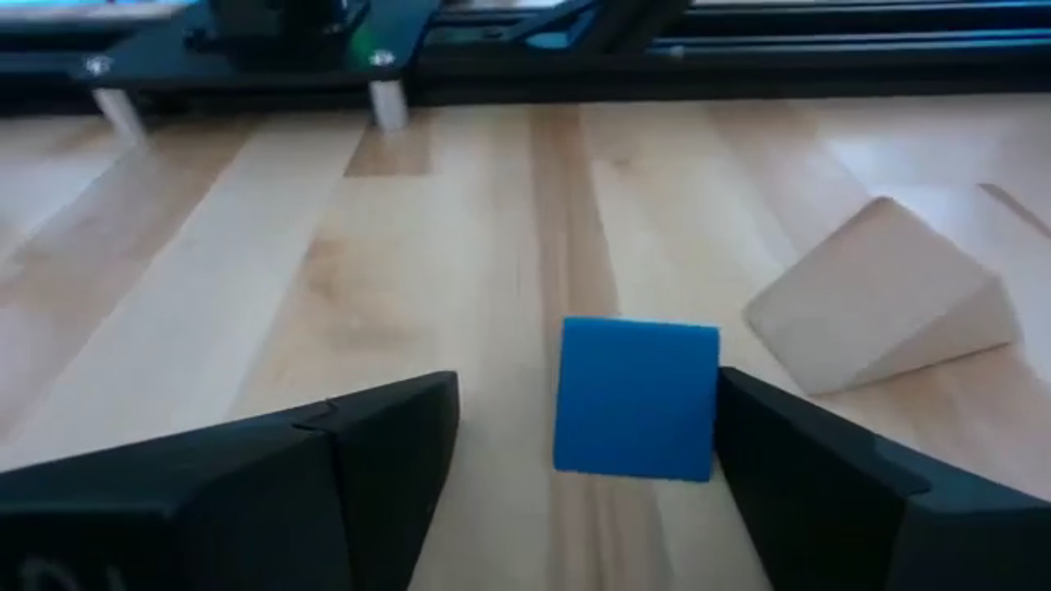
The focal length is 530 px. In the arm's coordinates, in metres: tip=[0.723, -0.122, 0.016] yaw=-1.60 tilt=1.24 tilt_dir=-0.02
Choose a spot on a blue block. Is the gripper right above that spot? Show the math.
Blue block: pixel (641, 366)
Where the gripper would land: (579, 394)
Offset right in the image ≈ 0.013 m
Offset up in the image ≈ 0.002 m
Image right, in the arm's axes = (cos(yaw), sin(yaw)) = (cos(-1.60), sin(-1.60)) = (-0.029, -1.000)
Image up, in the arm's axes = (-sin(yaw), cos(yaw)) = (1.000, -0.029)
Move = offset right × image right + offset up × image up = 0.013 × (-0.029, -1.000) + 0.002 × (1.000, -0.029) = (0.002, -0.013) m
Target = tip + move = (0.723, -0.122) + (0.002, -0.013) = (0.725, -0.135) m
Distance to move = √(0.002² + (-0.013)²) = 0.013 m
Lined up (within 0.02 m)? 0.013 < 0.02, so yes
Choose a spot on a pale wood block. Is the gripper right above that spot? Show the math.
Pale wood block: pixel (889, 304)
Where the gripper would land: (579, 394)
Offset right in the image ≈ 0.067 m
Offset up in the image ≈ 0.015 m
Image right, in the arm's axes = (cos(yaw), sin(yaw)) = (cos(-1.60), sin(-1.60)) = (-0.029, -1.000)
Image up, in the arm's axes = (-sin(yaw), cos(yaw)) = (1.000, -0.029)
Move = offset right × image right + offset up × image up = 0.067 × (-0.029, -1.000) + 0.015 × (1.000, -0.029) = (0.013, -0.067) m
Target = tip + move = (0.723, -0.122) + (0.013, -0.067) = (0.736, -0.189) m
Distance to move = √(0.013² + (-0.067)²) = 0.068 m
Lined up (within 0.02 m)? 0.068 ≥ 0.02, so no
